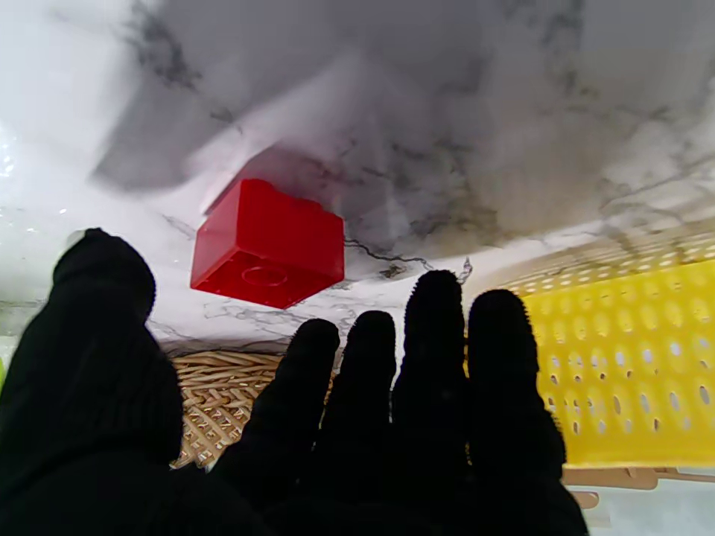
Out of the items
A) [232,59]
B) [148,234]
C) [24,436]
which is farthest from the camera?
[148,234]

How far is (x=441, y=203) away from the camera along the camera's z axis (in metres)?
0.119

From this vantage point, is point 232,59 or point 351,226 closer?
point 232,59

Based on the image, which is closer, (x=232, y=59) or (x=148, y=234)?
(x=232, y=59)

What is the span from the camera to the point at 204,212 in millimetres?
118

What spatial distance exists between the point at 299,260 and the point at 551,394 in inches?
3.79

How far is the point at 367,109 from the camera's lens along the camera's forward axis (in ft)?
0.282

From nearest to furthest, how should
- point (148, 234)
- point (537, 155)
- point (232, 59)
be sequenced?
point (232, 59)
point (537, 155)
point (148, 234)

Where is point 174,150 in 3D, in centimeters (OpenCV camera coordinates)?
(-4.3, -2.8, 9.4)

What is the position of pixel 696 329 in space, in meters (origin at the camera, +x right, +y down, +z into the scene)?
(0.102, 0.019, 0.129)

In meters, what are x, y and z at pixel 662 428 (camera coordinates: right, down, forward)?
(0.084, 0.044, 0.116)

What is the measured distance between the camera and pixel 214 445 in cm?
22.9

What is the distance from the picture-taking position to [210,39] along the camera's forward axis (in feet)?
0.228

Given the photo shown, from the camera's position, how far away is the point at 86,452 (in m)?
0.052

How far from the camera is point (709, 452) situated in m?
0.108

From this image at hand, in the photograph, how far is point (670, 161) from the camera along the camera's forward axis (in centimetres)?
10.6

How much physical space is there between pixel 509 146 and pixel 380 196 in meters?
0.034

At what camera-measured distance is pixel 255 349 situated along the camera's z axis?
272 mm

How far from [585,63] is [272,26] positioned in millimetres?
57

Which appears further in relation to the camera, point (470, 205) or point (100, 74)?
point (470, 205)

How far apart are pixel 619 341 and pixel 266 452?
0.117 m

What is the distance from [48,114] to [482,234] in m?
0.121

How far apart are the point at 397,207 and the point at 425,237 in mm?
21
